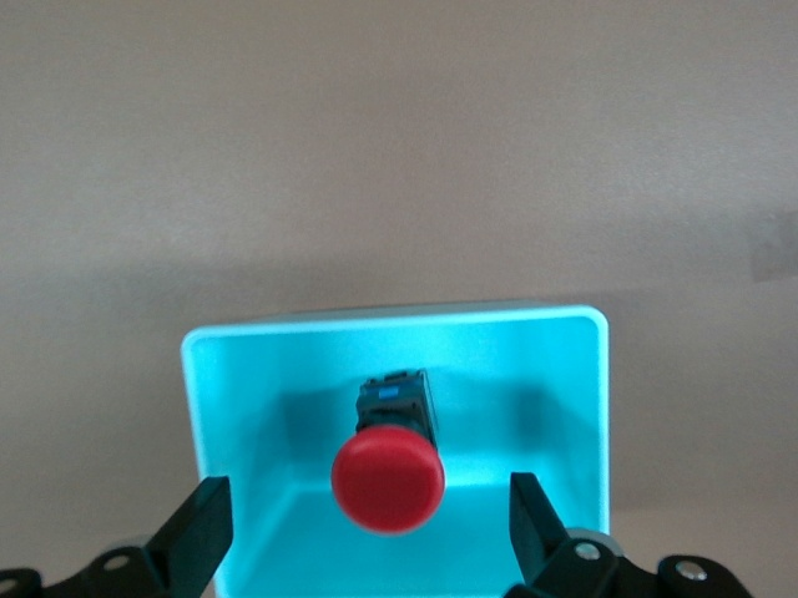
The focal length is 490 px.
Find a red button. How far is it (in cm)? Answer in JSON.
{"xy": [389, 480], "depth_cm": 15.8}
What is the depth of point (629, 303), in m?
0.22
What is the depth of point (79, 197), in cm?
23.1
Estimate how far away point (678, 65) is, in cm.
20.8
